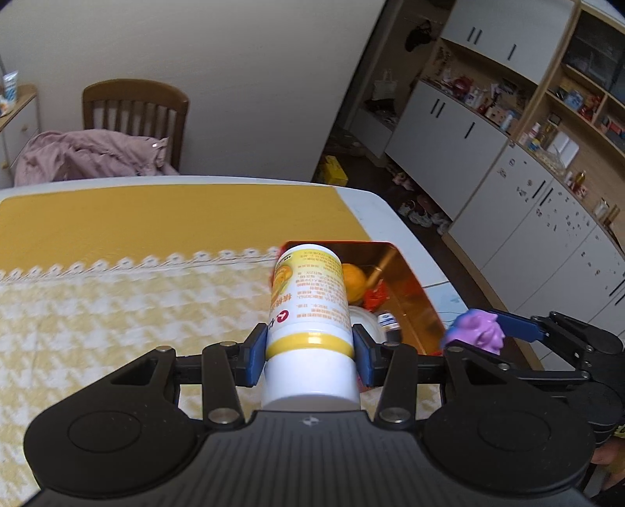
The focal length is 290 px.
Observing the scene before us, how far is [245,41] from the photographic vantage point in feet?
2.708

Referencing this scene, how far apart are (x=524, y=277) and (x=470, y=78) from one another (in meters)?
1.742

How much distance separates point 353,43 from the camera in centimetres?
96.9

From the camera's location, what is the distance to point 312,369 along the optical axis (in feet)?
0.352

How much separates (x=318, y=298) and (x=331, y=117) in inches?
51.20

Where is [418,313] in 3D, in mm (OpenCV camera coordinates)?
(152, 75, 385)

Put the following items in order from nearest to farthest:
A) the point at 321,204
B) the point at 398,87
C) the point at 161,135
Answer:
1. the point at 321,204
2. the point at 161,135
3. the point at 398,87

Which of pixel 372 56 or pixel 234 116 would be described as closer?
pixel 234 116

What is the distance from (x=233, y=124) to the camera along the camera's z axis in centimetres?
108.2

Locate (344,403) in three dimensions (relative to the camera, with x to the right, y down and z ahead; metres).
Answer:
(0.013, 0.054, 0.101)

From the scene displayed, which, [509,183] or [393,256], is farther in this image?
[509,183]

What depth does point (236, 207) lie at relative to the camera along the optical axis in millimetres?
462

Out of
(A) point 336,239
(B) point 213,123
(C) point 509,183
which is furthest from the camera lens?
(C) point 509,183

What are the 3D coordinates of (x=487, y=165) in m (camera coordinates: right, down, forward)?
(1.249, -0.661, 1.704)

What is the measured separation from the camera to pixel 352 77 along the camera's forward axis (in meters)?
1.103

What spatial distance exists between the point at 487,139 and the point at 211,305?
2.115 metres

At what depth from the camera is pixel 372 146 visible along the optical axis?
8.907ft

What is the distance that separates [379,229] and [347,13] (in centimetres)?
96.4

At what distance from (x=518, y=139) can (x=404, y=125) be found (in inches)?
42.55

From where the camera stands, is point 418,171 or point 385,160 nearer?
point 418,171

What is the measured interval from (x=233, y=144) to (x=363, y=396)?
3.722ft

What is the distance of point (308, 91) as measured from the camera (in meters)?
1.093

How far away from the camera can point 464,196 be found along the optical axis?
1.921 metres
